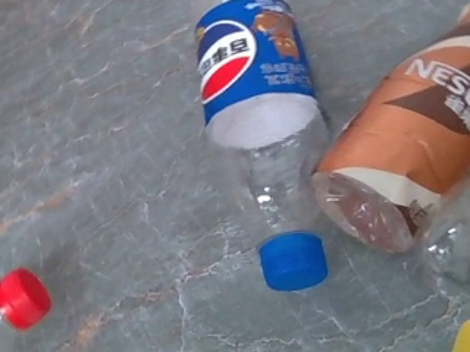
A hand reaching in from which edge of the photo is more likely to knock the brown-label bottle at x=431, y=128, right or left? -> right
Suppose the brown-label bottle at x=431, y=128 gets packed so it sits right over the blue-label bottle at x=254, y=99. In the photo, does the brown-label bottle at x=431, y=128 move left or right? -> left
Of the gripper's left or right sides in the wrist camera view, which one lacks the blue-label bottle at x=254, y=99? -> left
